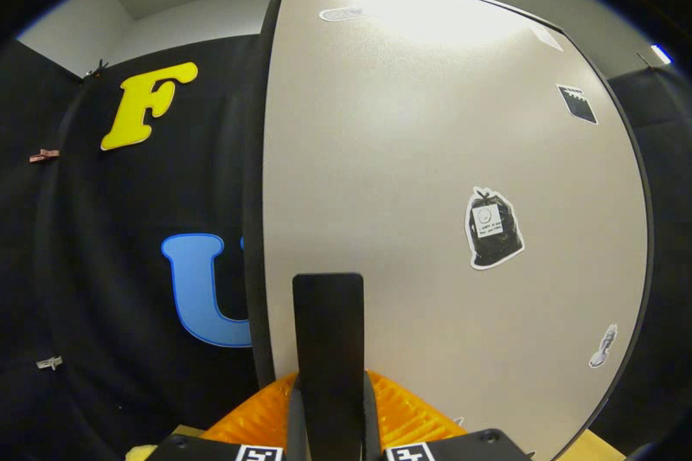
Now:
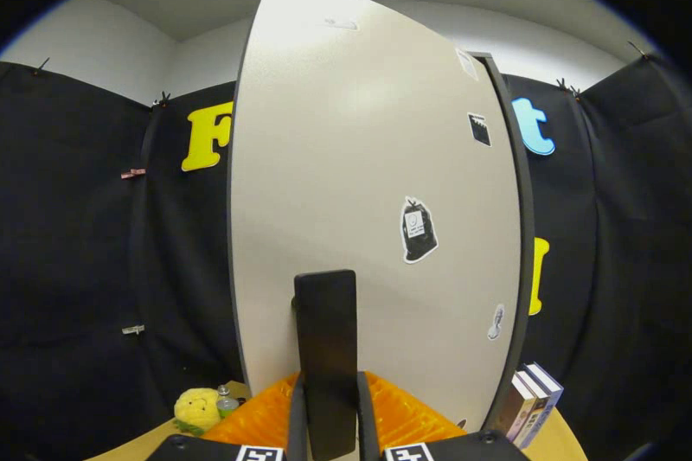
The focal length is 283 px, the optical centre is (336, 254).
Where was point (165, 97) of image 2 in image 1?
[102, 65]
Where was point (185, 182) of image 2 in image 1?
[101, 165]
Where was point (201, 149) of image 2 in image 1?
[128, 121]
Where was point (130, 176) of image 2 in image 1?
[39, 158]
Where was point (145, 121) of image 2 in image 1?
[72, 93]
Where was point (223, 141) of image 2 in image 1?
[162, 111]
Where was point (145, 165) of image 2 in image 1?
[60, 145]
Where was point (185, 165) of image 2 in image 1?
[105, 143]
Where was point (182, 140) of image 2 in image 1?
[108, 112]
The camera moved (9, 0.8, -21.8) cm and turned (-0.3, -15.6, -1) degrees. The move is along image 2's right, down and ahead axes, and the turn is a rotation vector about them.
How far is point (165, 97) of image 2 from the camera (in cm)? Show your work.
Same point in image 1: (102, 65)
Lens distortion: too large to triangulate
Depth ≈ 91.8 cm
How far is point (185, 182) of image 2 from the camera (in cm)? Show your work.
Same point in image 1: (101, 165)
Lens distortion: too large to triangulate
Depth ≈ 89.1 cm
